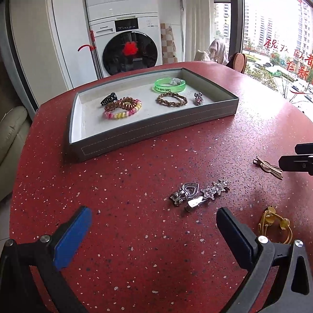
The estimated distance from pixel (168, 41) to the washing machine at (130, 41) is 407 mm.
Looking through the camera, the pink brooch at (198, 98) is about 270 mm away.
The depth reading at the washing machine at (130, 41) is 968 mm.
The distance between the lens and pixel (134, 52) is 1057 mm.
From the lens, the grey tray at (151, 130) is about 209 mm away.
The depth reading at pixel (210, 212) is 141 mm.
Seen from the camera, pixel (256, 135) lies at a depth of 217 mm.
